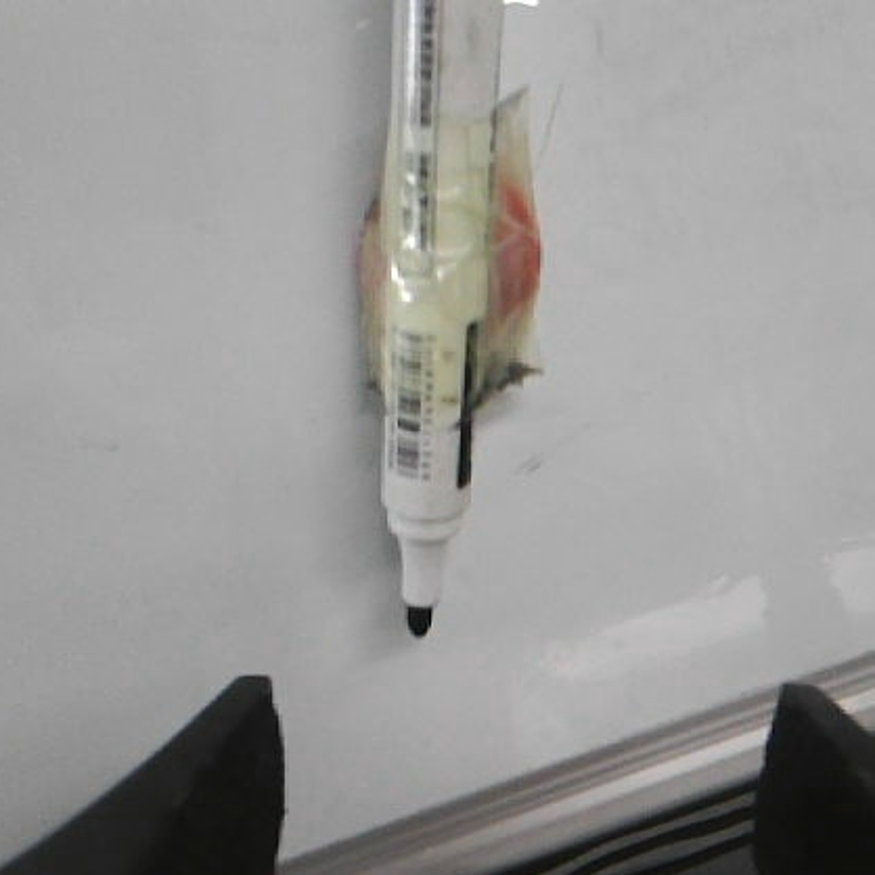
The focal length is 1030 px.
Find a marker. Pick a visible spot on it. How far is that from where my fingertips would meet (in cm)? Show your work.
Where the fingertips would meet: at (521, 754), depth ≈ 11.6 cm
Marker: at (446, 40), depth ≈ 14.6 cm
Forward = object depth − fingertip depth = 14.6 − 11.6 = 3.0 cm
Right of the fingertips ≈ -1.1 cm
Down from the fingertips ≈ -9.2 cm
Straight-line distance = √(forward² + right² + down²) = √(3.0² + (-1.1)² + (-9.2)²) = 9.7 cm
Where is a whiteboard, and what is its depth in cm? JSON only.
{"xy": [861, 398], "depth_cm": 21.2}
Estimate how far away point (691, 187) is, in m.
0.187
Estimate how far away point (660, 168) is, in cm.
18.5
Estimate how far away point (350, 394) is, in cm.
18.7
